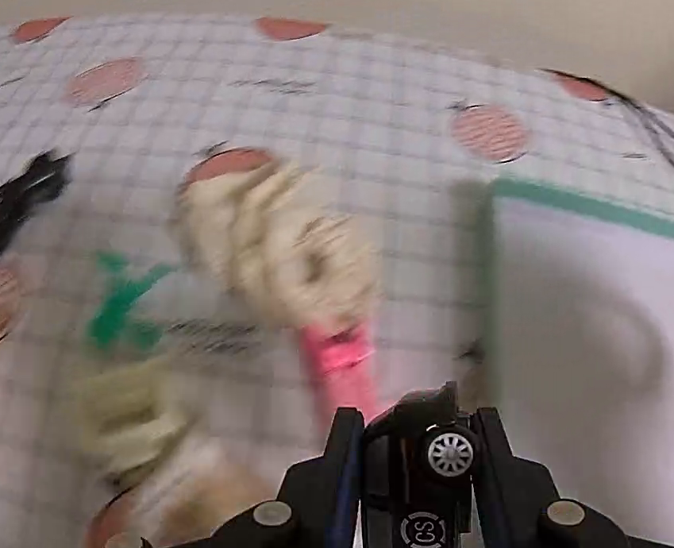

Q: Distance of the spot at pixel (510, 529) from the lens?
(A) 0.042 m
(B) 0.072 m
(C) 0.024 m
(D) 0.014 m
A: B
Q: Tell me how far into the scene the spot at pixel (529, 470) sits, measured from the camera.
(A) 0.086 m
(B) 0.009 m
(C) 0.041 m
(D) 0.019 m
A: A
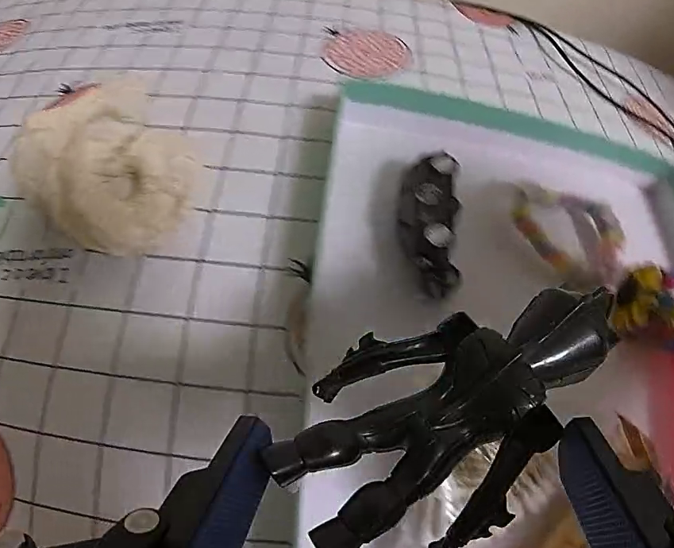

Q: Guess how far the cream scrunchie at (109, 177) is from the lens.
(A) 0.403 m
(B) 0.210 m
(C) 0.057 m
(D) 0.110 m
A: B
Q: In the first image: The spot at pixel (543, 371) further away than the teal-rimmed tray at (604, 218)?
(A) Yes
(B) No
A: B
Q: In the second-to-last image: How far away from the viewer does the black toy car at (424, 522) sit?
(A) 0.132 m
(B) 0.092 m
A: B
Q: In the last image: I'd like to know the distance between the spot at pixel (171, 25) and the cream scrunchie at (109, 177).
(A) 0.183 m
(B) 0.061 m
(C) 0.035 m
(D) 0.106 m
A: A
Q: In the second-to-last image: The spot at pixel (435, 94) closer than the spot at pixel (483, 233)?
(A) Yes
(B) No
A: B
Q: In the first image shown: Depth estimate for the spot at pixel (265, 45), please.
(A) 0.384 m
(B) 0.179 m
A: A
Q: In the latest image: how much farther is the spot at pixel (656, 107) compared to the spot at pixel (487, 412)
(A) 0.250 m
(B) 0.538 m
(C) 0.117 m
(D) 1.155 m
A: A
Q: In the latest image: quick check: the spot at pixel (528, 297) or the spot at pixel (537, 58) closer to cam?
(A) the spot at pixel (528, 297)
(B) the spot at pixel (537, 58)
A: A
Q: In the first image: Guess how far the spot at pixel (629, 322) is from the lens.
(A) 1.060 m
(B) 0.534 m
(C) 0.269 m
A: C
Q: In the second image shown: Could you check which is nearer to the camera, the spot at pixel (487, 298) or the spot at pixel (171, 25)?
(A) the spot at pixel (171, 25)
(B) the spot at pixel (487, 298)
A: B
